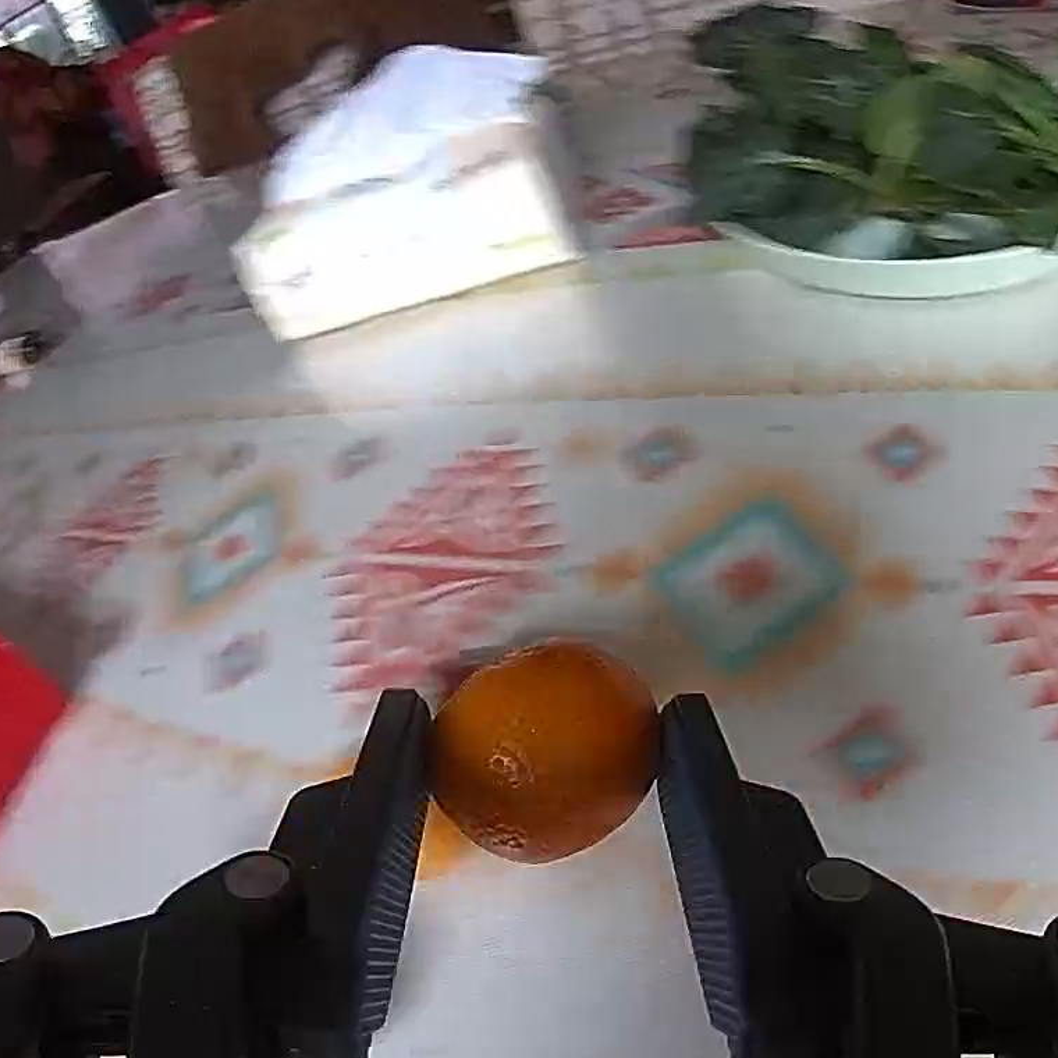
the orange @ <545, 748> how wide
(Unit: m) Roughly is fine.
It's about 0.03 meters across.
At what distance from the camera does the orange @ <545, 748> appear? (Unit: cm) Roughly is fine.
Looks like 11 centimeters.
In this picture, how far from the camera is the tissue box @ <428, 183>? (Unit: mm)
That's 329 millimeters.
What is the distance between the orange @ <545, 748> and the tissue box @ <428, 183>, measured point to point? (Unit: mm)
That's roughly 273 millimeters.
